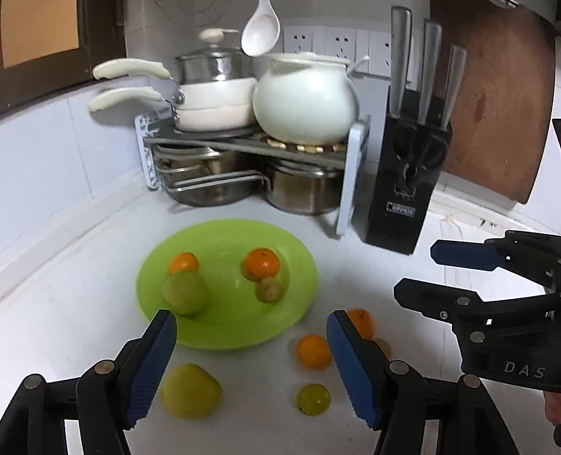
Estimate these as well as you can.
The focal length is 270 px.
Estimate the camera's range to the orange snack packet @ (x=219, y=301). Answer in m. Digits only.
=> Not in view
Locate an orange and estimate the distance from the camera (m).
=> (x=313, y=351), 0.228 metres
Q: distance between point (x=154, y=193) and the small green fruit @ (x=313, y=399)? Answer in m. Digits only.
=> 0.501
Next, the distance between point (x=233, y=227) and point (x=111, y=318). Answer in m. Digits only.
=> 0.219
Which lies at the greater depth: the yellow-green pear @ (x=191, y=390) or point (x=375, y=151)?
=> point (x=375, y=151)
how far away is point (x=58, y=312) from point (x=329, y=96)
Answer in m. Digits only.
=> 0.458
